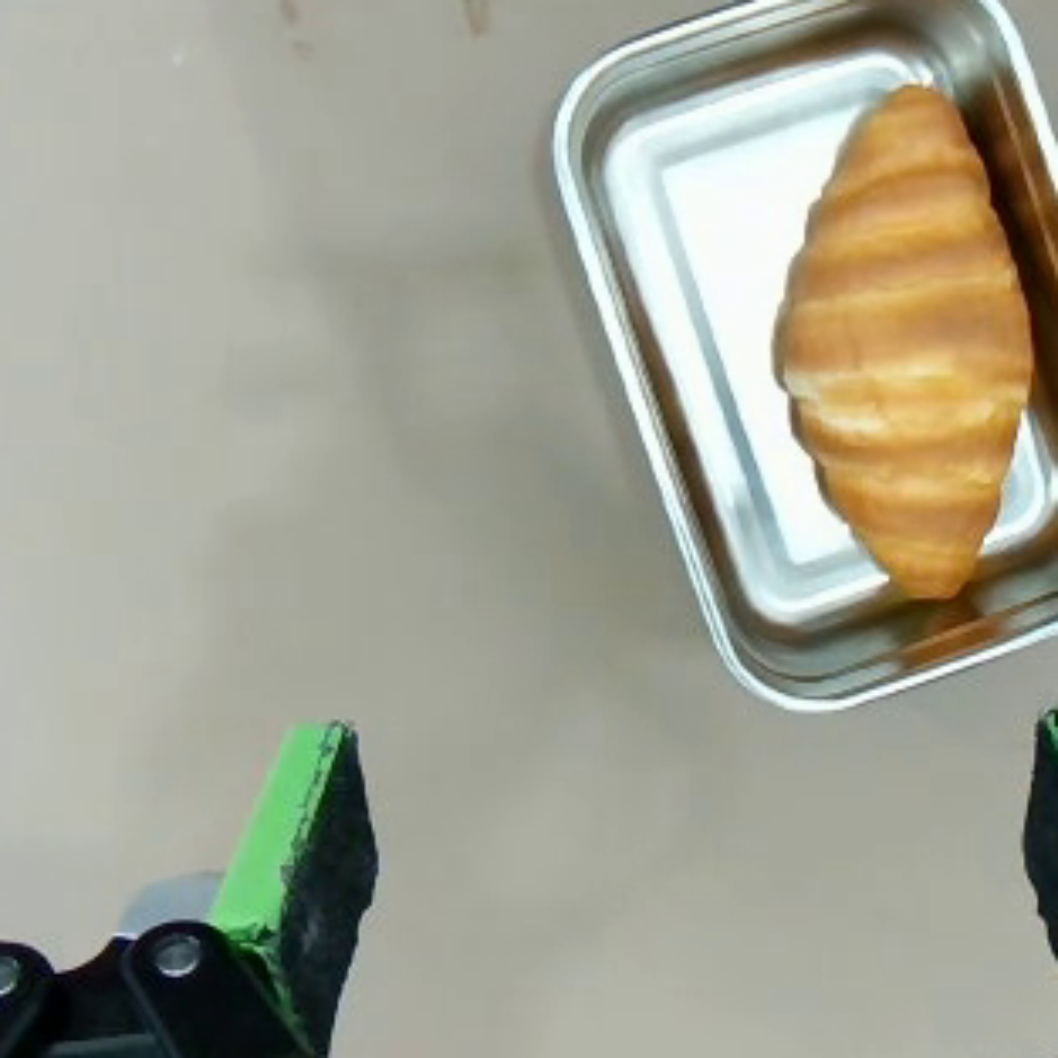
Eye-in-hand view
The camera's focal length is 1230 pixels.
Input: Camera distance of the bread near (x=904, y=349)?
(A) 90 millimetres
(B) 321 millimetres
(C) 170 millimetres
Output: (B) 321 millimetres
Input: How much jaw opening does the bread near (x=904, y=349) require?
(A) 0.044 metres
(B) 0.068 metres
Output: (B) 0.068 metres
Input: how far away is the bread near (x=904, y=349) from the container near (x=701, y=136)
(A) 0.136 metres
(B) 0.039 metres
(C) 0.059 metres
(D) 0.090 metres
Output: (D) 0.090 metres
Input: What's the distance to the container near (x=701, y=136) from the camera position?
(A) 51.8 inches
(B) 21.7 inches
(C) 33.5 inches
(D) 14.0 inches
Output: (D) 14.0 inches
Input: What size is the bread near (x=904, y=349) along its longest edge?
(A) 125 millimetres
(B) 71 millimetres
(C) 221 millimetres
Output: (A) 125 millimetres
